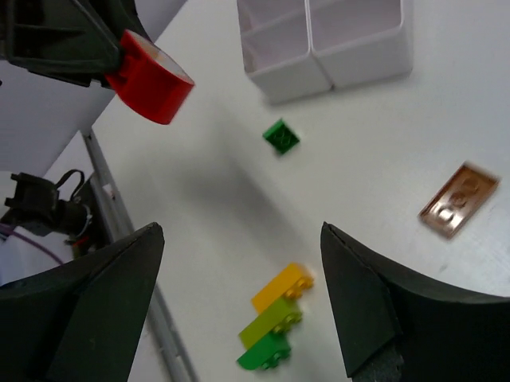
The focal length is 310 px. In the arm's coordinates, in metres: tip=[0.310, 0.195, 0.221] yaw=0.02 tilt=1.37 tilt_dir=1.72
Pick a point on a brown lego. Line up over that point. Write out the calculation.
Brown lego: pixel (468, 189)
Spot straight below the gripper: (358, 289)
Offset right in the image ≈ 0.112 m
Offset up in the image ≈ 0.075 m
Image right, in the arm's axes = (cos(yaw), sin(yaw)) = (cos(0.02), sin(0.02)) = (1.000, 0.020)
Image up, in the arm's axes = (-sin(yaw), cos(yaw)) = (-0.020, 1.000)
Move = offset right × image right + offset up × image up = 0.112 × (1.000, 0.020) + 0.075 × (-0.020, 1.000) = (0.111, 0.077) m
Goal = tip + move = (0.310, 0.195) + (0.111, 0.077) = (0.421, 0.272) m
Length of the move = √(0.111² + 0.077²) = 0.135 m
Lined up to begin with (within 0.02 m)? 0.135 ≥ 0.02, so no
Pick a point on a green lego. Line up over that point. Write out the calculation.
Green lego: pixel (272, 349)
Spot straight below the gripper: (358, 289)
Offset right in the image ≈ -0.084 m
Offset up in the image ≈ -0.055 m
Image right, in the arm's axes = (cos(yaw), sin(yaw)) = (cos(0.02), sin(0.02)) = (1.000, 0.020)
Image up, in the arm's axes = (-sin(yaw), cos(yaw)) = (-0.020, 1.000)
Move = offset right × image right + offset up × image up = -0.084 × (1.000, 0.020) + (-0.055) × (-0.020, 1.000) = (-0.083, -0.057) m
Goal = tip + move = (0.310, 0.195) + (-0.083, -0.057) = (0.227, 0.138) m
Length of the move = √((-0.083)² + (-0.057)²) = 0.101 m
Lined up to begin with (within 0.02 m)? 0.101 ≥ 0.02, so no
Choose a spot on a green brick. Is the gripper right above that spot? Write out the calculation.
Green brick: pixel (282, 313)
Spot straight below the gripper: (358, 289)
Offset right in the image ≈ -0.070 m
Offset up in the image ≈ -0.023 m
Image right, in the arm's axes = (cos(yaw), sin(yaw)) = (cos(0.02), sin(0.02)) = (1.000, 0.020)
Image up, in the arm's axes = (-sin(yaw), cos(yaw)) = (-0.020, 1.000)
Move = offset right × image right + offset up × image up = -0.070 × (1.000, 0.020) + (-0.023) × (-0.020, 1.000) = (-0.070, -0.024) m
Goal = tip + move = (0.310, 0.195) + (-0.070, -0.024) = (0.240, 0.171) m
Length of the move = √((-0.070)² + (-0.024)²) = 0.074 m
Lined up (within 0.02 m)? 0.074 ≥ 0.02, so no
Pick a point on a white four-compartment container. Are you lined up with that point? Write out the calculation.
White four-compartment container: pixel (343, 29)
Spot straight below the gripper: (358, 289)
Offset right in the image ≈ 0.039 m (as if seen from straight overhead; perspective puts the point's pixel left of the landing spot)
Offset up in the image ≈ 0.278 m
Image right, in the arm's axes = (cos(yaw), sin(yaw)) = (cos(0.02), sin(0.02)) = (1.000, 0.020)
Image up, in the arm's axes = (-sin(yaw), cos(yaw)) = (-0.020, 1.000)
Move = offset right × image right + offset up × image up = 0.039 × (1.000, 0.020) + 0.278 × (-0.020, 1.000) = (0.033, 0.279) m
Goal = tip + move = (0.310, 0.195) + (0.033, 0.279) = (0.343, 0.474) m
Length of the move = √(0.033² + 0.279²) = 0.281 m
Lined up (within 0.02 m)? 0.281 ≥ 0.02, so no
